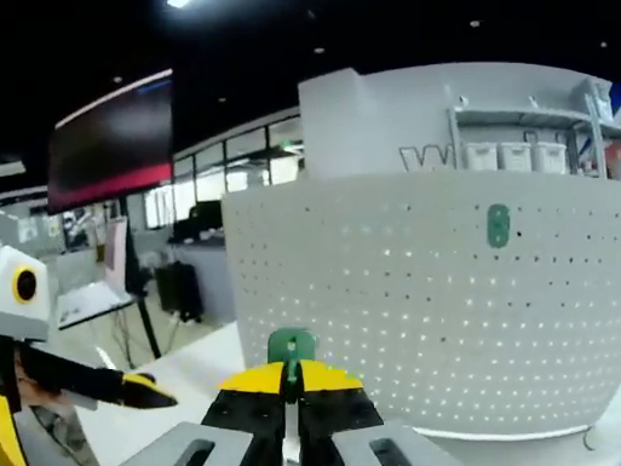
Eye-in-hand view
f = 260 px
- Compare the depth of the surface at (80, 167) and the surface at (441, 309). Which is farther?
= surface at (80, 167)
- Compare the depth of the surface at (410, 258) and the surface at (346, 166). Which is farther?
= surface at (346, 166)
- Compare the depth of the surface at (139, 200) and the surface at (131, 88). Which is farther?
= surface at (139, 200)
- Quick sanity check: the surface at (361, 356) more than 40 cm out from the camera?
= No
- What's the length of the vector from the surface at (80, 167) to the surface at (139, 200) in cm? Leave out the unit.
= 505.6
